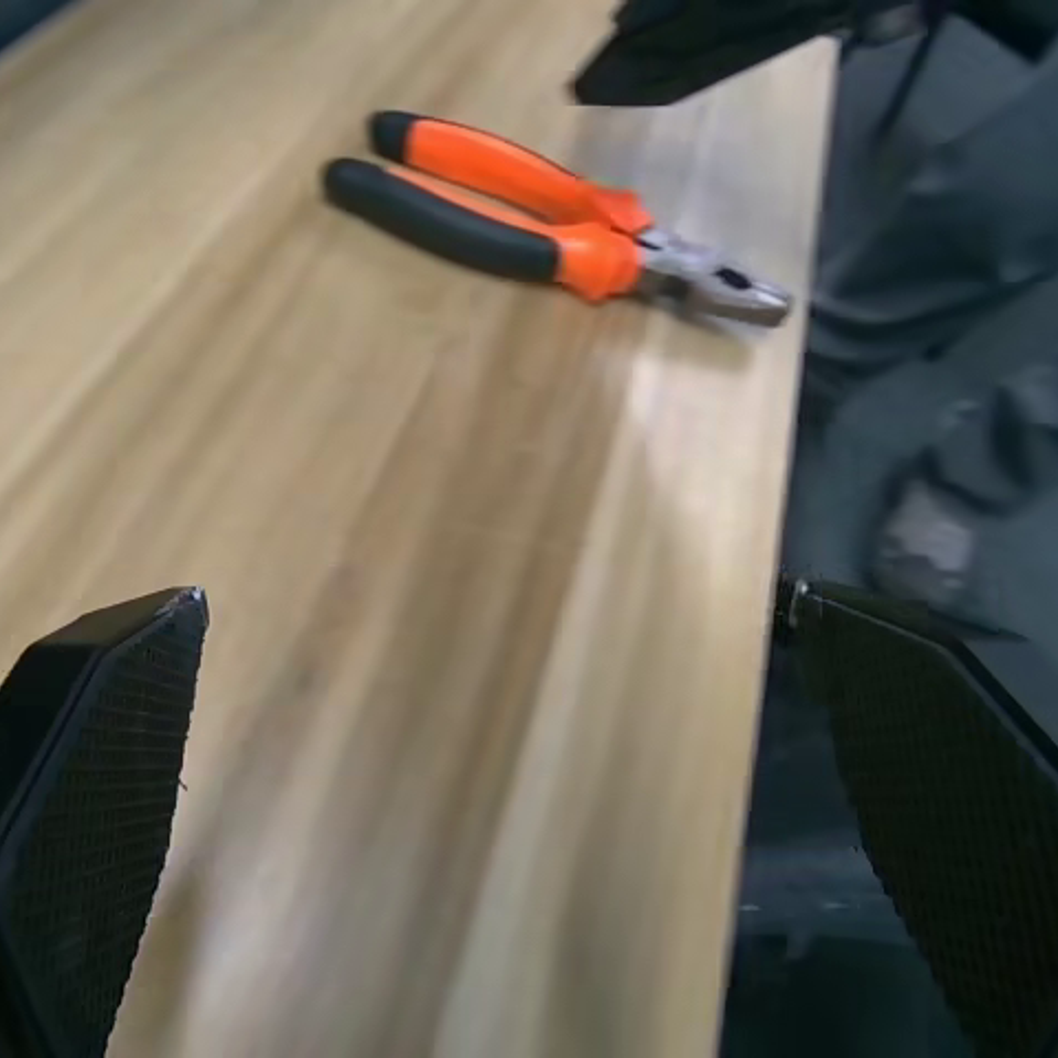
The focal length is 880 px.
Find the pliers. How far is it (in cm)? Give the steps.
Position in the image: (589, 236)
Edges: (400, 168), (776, 323)
Size in pixels = √((776 - 400)² + (323 - 168)²) = 407 px
Physical size ≈ 14.4 cm
Distance from the camera = focal length · physical size / size in pixels = 880 · 14.4 / 407 = 31.1 cm
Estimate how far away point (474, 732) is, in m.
0.207
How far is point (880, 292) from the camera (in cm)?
101.1
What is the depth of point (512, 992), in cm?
17.9
